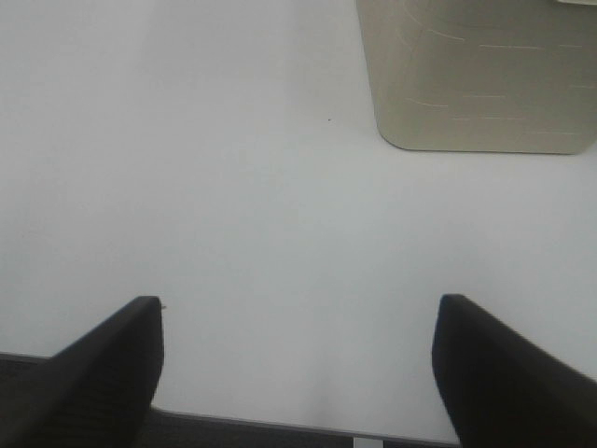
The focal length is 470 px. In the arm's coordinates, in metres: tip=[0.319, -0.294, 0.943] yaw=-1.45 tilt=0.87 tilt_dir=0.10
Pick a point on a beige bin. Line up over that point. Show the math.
Beige bin: at (476, 75)
Spot straight below the gripper: (281, 412)
Offset right in the picture ~ 0.145 m
Offset up in the picture ~ 0.229 m
Picture right, in the arm's axes = (cos(yaw), sin(yaw)) = (cos(-1.45), sin(-1.45)) = (0.121, -0.993)
Picture up, in the arm's axes = (-sin(yaw), cos(yaw)) = (0.993, 0.121)
Move = offset right * picture right + offset up * picture up = 0.145 * (0.121, -0.993) + 0.229 * (0.993, 0.121) = (0.245, -0.116) m
Goal = tip + move = (0.319, -0.294) + (0.245, -0.116) = (0.564, -0.410) m
Length of the move = sqrt(0.245**2 + (-0.116)**2) = 0.271 m
Lined up already (within 0.02 m)? 0.271 >= 0.02, so no
